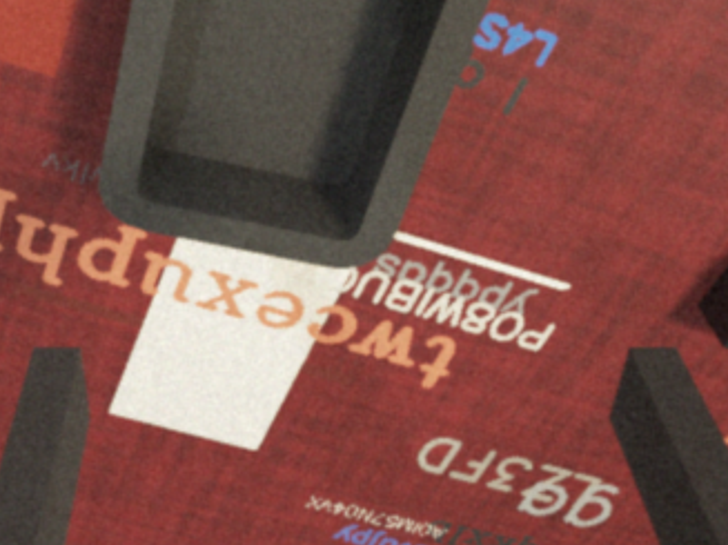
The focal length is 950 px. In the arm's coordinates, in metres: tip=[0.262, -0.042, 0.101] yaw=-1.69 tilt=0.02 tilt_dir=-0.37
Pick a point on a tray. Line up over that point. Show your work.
Tray: pixel (301, 12)
Spot straight below the gripper: (307, 9)
Error right in the image ≈ -0.002 m
Error up in the image ≈ 0.000 m
Image right, in the arm's axes = (cos(yaw), sin(yaw)) = (cos(-1.69), sin(-1.69)) = (-0.119, -0.993)
Image up, in the arm's axes = (-sin(yaw), cos(yaw)) = (0.993, -0.119)
Move = error right * image right + error up * image up = -0.002 * (-0.119, -0.993) + 0.000 * (0.993, -0.119) = (0.000, 0.002) m
New position = tip + move = (0.262, -0.042) + (0.000, 0.002) = (0.262, -0.040) m
Length of the move = sqrt(0.000^2 + 0.002^2) = 0.002 m
Lined up before the move (within 0.02 m)? 0.002 < 0.02, so yes
